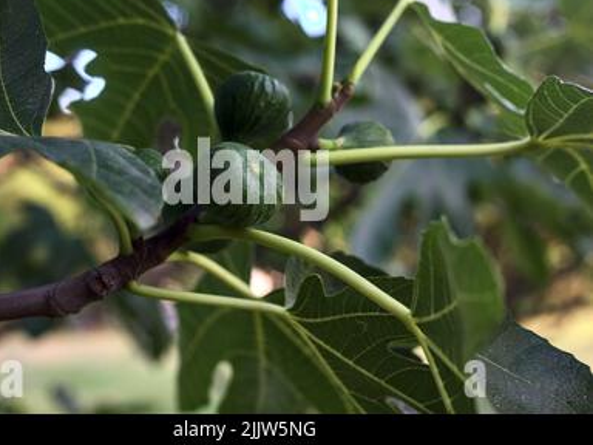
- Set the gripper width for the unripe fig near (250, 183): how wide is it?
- It's about 31 mm across.
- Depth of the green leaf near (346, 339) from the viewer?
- Close to 668 mm.
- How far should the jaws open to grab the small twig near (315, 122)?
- It's about 9 mm across.
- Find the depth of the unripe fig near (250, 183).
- It's 588 mm away.
